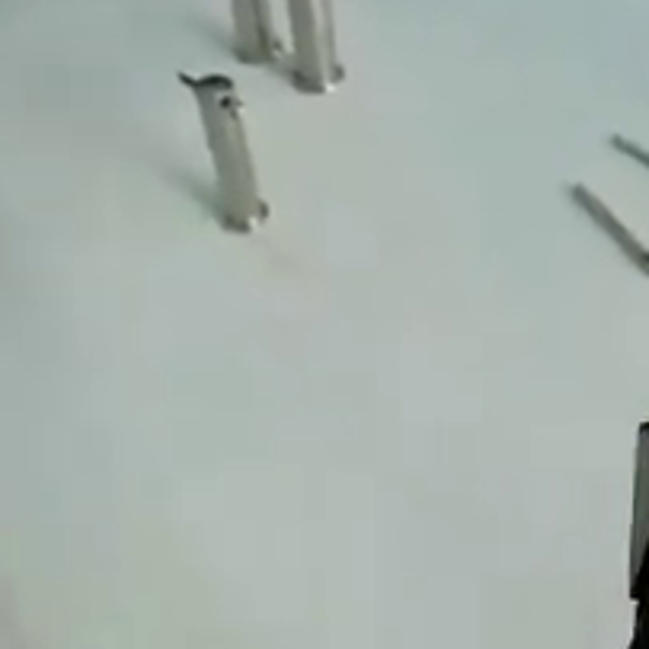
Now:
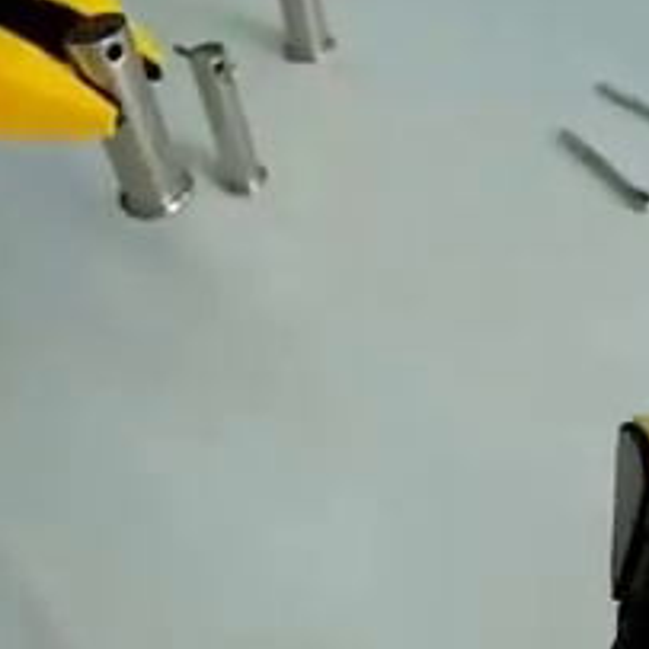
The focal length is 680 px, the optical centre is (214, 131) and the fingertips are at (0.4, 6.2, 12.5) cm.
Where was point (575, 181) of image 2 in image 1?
[585, 237]
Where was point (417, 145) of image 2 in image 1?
[424, 186]
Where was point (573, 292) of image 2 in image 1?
[578, 351]
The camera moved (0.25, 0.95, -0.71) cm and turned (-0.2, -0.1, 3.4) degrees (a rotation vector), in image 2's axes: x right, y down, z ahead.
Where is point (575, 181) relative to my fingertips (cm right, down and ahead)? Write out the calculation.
Match in image 1: (585, 237)
Lens distortion: too large to triangulate
Depth ≈ 22.9 cm
Right of the camera ≈ 13.5 cm
Down from the camera ≈ 1.9 cm
From the fingertips = (right, down, depth) - fingertips = (13.5, 1.9, 22.9) - (0.4, 6.2, 12.5) = (13.1, -4.3, 10.4) cm
Is that point where the fingertips would close? no
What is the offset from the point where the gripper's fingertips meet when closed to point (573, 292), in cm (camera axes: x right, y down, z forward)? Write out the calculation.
Match in image 1: (578, 351)
Lens distortion: too large to triangulate
Depth ≈ 19.2 cm
Right of the camera ≈ 11.5 cm
Down from the camera ≈ 5.2 cm
From the fingertips = (right, down, depth) - fingertips = (11.5, 5.2, 19.2) - (0.4, 6.2, 12.5) = (11.1, -1.0, 6.7) cm
Is that point where the fingertips would close? no
